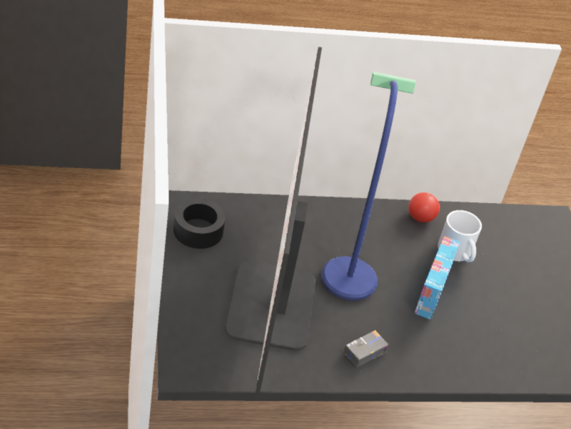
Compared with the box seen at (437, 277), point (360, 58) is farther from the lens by 0.44 meters.
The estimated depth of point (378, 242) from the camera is 2.34 meters.
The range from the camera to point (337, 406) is 2.97 meters.
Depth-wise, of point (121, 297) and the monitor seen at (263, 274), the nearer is the monitor seen at (263, 274).
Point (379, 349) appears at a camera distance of 2.08 meters.
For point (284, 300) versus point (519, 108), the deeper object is point (519, 108).
